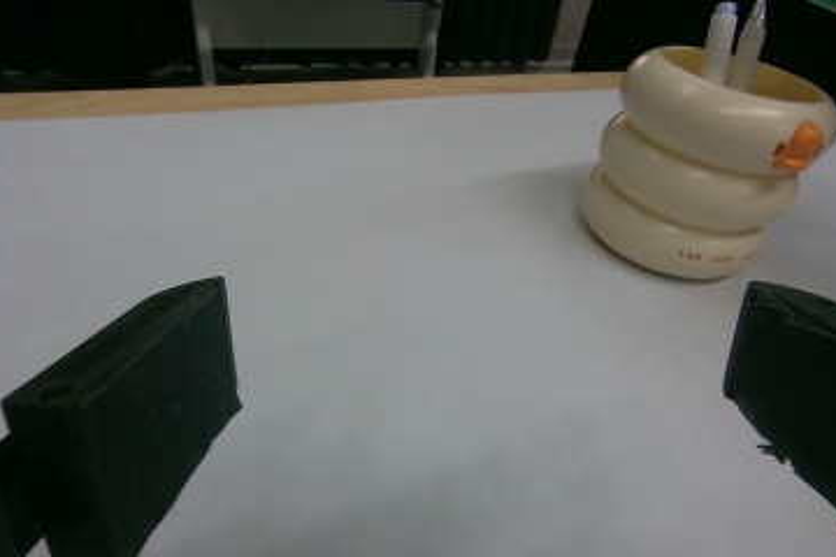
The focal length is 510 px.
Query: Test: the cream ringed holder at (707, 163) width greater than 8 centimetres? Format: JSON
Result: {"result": true}
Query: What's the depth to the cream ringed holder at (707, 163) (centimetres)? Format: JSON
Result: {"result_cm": 23.3}
